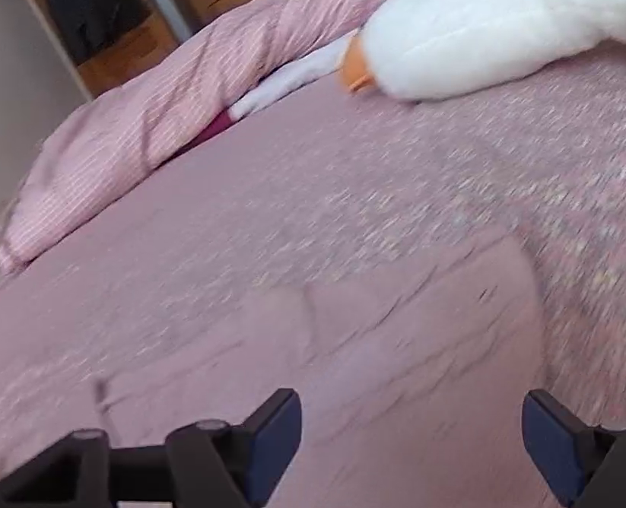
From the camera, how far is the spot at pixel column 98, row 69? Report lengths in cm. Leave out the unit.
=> 330.5
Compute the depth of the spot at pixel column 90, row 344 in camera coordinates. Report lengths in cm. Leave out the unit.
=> 52.4
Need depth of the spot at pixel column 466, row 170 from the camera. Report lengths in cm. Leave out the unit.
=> 38.0
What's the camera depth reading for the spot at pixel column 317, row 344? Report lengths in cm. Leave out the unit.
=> 31.9
